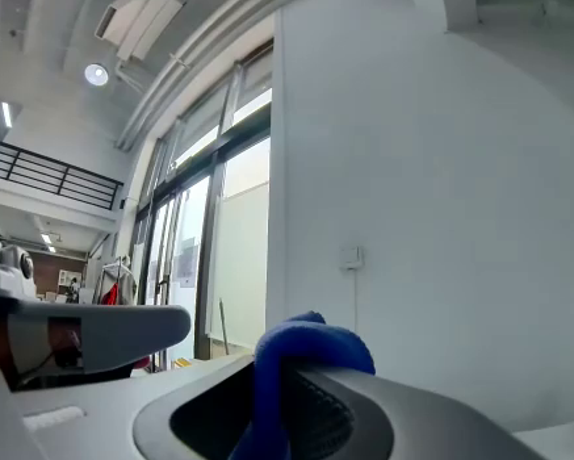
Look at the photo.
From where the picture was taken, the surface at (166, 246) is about 204cm away.
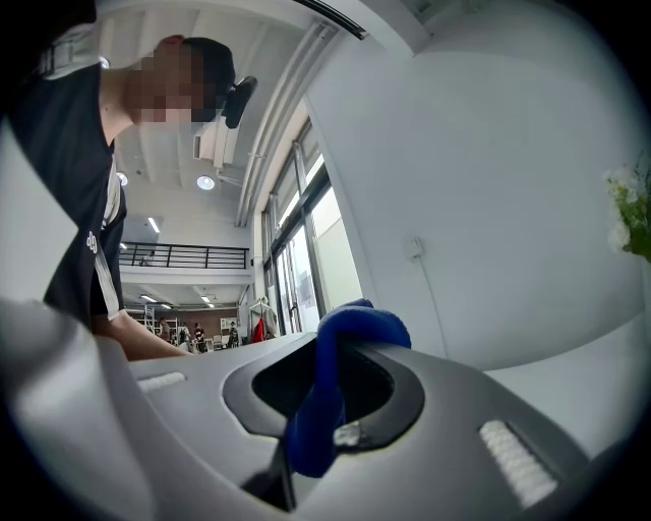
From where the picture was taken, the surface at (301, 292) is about 213cm away.
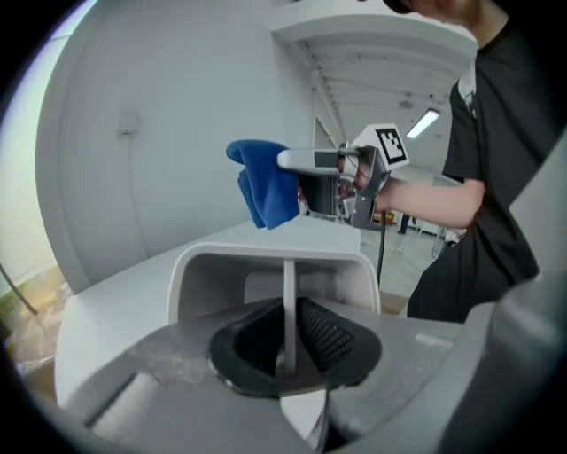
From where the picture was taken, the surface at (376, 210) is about 19cm away.
